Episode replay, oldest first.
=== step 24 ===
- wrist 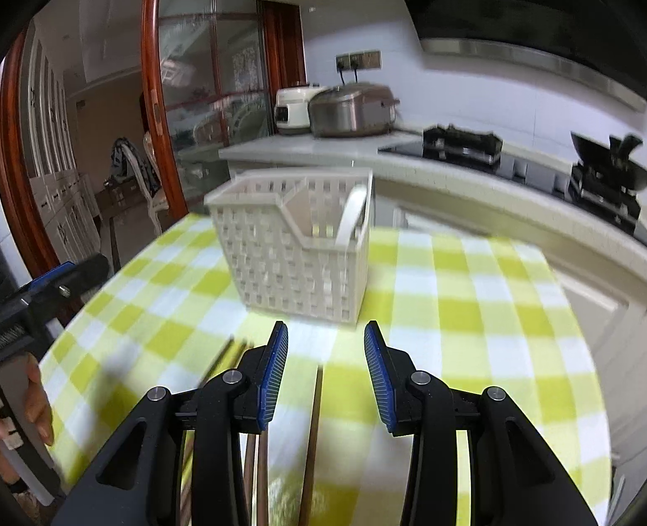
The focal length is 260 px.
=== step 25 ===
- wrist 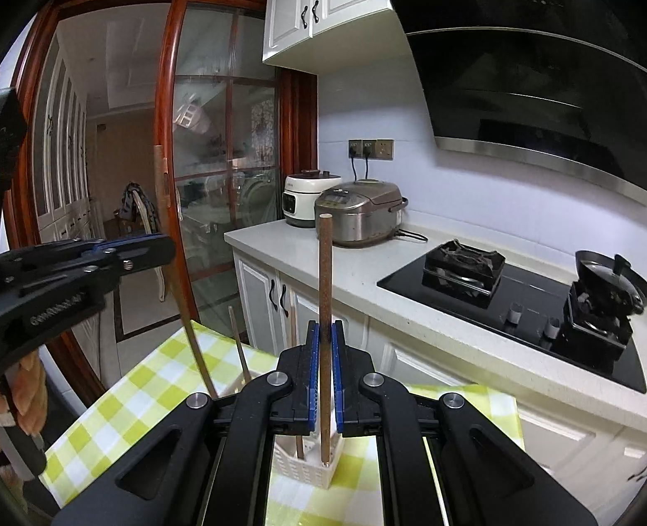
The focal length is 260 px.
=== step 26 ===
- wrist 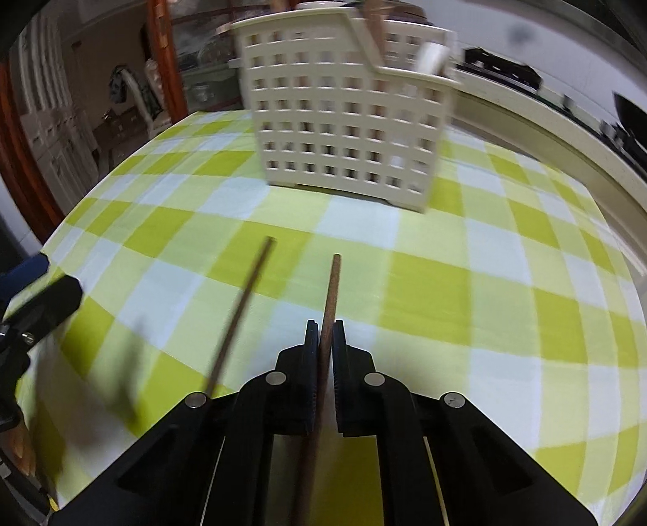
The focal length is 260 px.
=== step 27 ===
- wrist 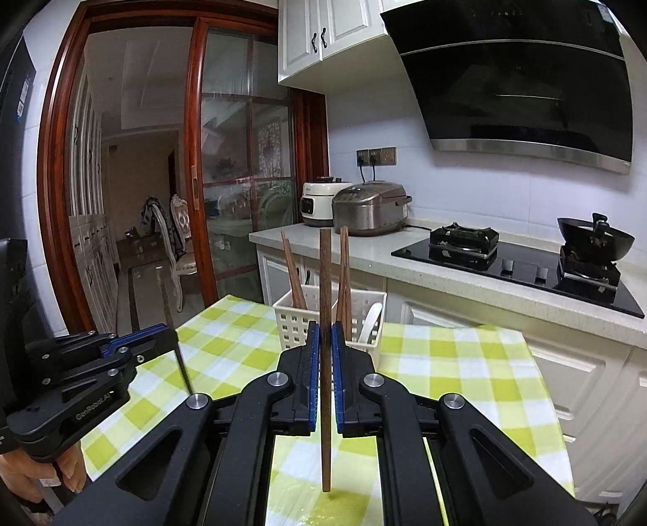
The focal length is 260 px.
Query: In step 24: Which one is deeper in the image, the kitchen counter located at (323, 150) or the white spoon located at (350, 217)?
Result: the kitchen counter
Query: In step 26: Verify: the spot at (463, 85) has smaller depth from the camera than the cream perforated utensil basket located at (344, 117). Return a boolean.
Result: false
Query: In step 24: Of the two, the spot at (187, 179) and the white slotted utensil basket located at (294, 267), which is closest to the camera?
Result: the white slotted utensil basket located at (294, 267)
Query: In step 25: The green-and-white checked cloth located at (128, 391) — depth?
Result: 0.375 m
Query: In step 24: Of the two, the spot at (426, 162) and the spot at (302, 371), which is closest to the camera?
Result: the spot at (302, 371)
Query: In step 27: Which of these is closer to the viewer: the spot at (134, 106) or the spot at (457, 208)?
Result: the spot at (457, 208)
